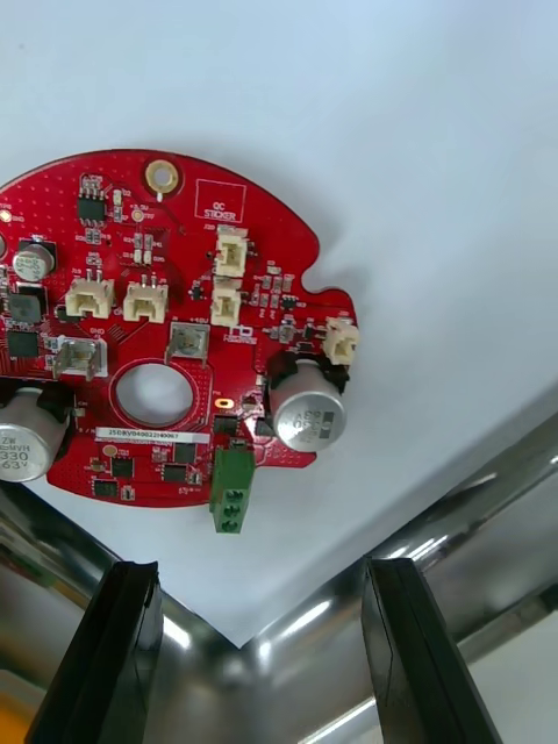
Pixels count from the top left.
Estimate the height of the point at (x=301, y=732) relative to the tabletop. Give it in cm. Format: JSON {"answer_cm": 2.6}
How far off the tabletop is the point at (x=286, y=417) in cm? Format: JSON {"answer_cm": 2.5}
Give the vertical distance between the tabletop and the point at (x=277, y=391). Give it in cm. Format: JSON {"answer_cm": 2.0}
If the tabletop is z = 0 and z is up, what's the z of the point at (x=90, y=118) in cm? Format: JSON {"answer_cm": 0.0}
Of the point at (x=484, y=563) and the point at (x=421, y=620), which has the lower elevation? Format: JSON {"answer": "point at (x=484, y=563)"}
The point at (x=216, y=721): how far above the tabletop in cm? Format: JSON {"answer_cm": 1.8}
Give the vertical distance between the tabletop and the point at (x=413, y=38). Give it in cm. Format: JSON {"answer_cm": 0.0}
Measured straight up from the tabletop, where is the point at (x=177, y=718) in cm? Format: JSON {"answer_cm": 2.0}
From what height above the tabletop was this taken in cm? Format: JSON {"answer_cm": 10.9}
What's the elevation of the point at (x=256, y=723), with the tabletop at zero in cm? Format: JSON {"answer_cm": 2.0}
